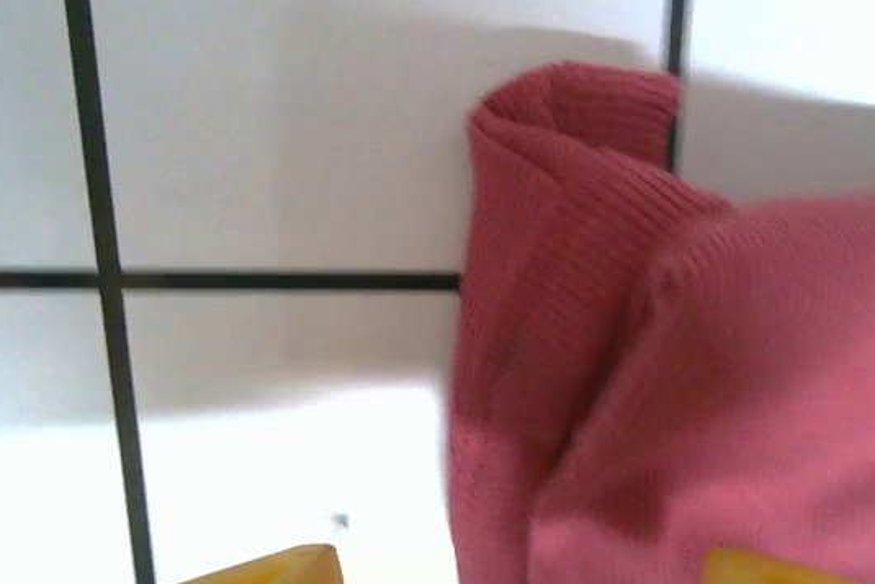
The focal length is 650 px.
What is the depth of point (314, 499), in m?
0.127
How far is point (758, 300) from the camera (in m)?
0.105
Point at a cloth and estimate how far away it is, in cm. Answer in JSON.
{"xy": [784, 378], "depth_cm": 11.0}
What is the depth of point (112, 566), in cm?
12.5
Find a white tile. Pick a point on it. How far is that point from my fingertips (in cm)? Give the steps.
Where the fingertips would meet: pixel (520, 578), depth ~ 9.4 cm
White tile: pixel (293, 408), depth ~ 12.2 cm
Forward = object depth - fingertip depth = 12.2 - 9.4 = 2.8 cm
Right of the fingertips ~ -4.2 cm
Down from the fingertips ~ -2.2 cm
Distance = sqrt(forward**2 + right**2 + down**2) = sqrt(2.8**2 + (-4.2)**2 + (-2.2)**2) = 5.5 cm
